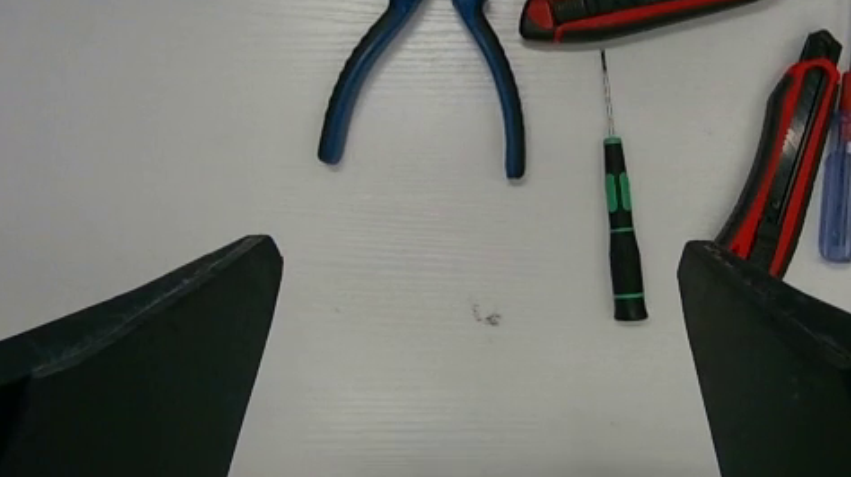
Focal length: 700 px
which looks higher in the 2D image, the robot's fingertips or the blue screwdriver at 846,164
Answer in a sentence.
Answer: In the 2D image, the blue screwdriver at 846,164 appears higher than the robot's fingertips.
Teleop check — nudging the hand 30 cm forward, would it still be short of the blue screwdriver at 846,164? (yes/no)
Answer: No.
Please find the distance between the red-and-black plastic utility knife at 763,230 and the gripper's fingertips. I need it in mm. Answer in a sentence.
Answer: The separation between the fingertips and the red-and-black plastic utility knife at 763,230 measures 258 mm.
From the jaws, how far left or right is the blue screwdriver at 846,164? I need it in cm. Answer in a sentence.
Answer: With respect to the gripper tips, the lateral displacement of the blue screwdriver at 846,164 is 18.8 cm to the right.
